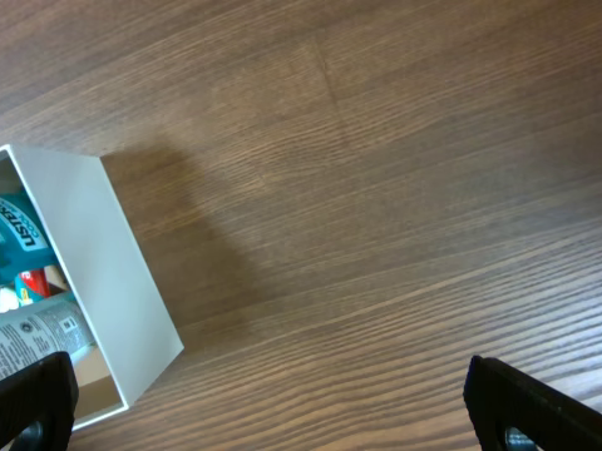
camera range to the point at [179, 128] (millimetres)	339
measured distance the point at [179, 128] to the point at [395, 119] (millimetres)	178
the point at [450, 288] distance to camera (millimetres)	335
